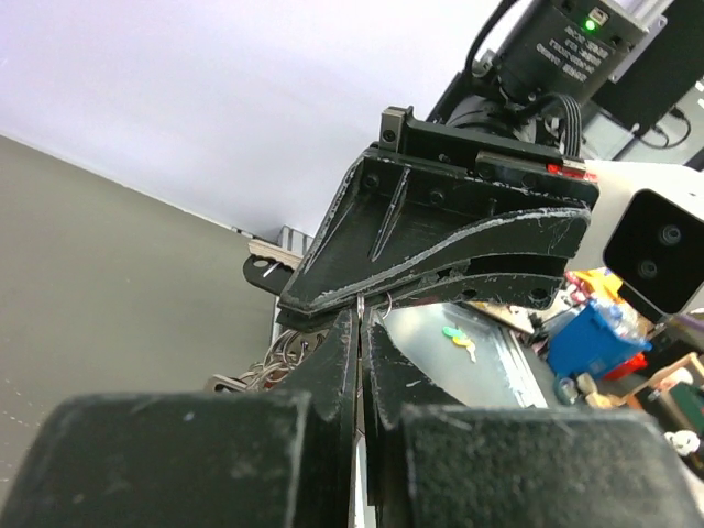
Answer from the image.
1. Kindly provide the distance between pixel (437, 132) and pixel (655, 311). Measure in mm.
approx 124 mm
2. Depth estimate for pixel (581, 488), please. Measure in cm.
It's 2.9 cm away.
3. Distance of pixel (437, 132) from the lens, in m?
Estimated at 0.191 m.
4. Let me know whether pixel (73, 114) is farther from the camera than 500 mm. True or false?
true
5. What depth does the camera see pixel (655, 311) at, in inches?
About 7.3 in from the camera.
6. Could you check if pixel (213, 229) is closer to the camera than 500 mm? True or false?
false
